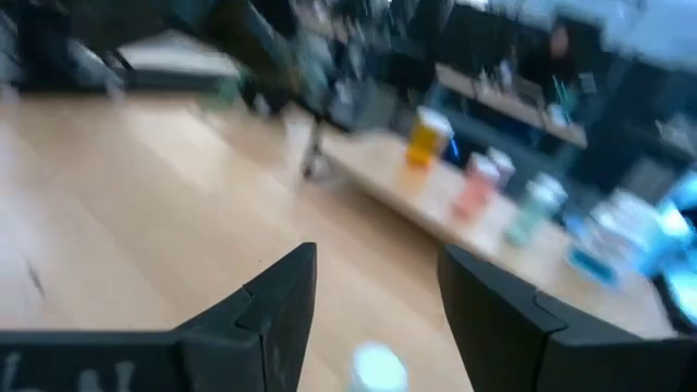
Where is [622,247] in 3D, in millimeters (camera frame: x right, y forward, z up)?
(274, 352, -52)

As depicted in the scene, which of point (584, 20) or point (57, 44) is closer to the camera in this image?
point (57, 44)

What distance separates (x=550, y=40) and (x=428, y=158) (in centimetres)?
316.5

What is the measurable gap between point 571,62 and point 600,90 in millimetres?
328

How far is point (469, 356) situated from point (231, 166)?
0.362 metres

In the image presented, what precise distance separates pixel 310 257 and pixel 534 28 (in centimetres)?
356.4

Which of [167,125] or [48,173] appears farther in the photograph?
[167,125]

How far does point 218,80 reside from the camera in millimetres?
610

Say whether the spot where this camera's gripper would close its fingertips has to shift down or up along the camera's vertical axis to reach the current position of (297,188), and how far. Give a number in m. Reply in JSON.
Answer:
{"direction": "up", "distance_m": 0.026}

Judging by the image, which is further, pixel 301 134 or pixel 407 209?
pixel 301 134

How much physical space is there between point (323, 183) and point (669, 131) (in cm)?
342.9

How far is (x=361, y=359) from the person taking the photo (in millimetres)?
166

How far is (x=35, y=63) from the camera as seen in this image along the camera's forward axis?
0.401 meters

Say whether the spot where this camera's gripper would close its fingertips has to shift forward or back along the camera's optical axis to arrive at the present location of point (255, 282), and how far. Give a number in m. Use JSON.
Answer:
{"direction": "back", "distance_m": 0.033}

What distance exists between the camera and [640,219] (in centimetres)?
34.0

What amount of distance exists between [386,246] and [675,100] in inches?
135.55

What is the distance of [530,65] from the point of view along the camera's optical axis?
3.035 metres

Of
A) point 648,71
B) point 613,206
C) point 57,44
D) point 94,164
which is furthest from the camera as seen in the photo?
point 648,71

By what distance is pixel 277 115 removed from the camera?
59.9cm

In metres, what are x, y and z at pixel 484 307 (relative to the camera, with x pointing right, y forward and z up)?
(0.032, 0.083, -0.026)

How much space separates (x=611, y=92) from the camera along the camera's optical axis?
2.846m

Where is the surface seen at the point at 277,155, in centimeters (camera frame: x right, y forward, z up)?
(-9.1, 47.0, 5.3)

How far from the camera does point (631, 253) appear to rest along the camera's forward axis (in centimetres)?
34.9

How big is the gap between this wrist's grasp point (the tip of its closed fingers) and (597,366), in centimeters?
6.4

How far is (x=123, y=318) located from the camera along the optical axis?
8.15 inches

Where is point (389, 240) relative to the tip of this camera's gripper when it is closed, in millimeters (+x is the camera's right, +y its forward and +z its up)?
(35, 271, -29)

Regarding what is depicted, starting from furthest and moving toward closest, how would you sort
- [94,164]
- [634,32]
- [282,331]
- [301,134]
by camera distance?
[634,32] → [301,134] → [94,164] → [282,331]
